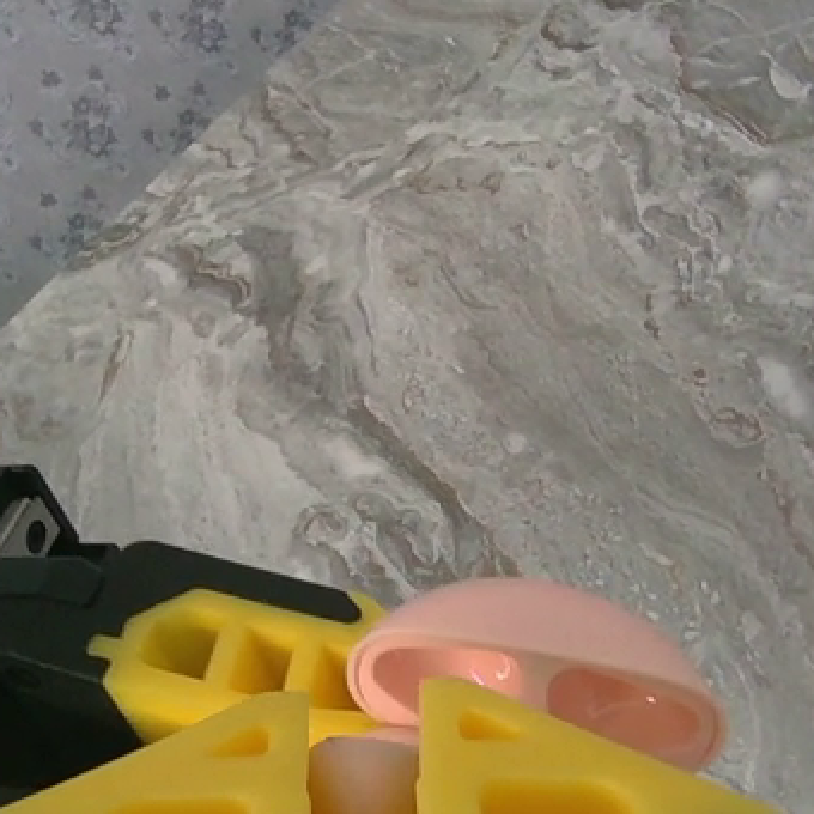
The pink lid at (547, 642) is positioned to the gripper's right.
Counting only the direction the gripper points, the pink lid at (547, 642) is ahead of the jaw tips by 0.8 in.
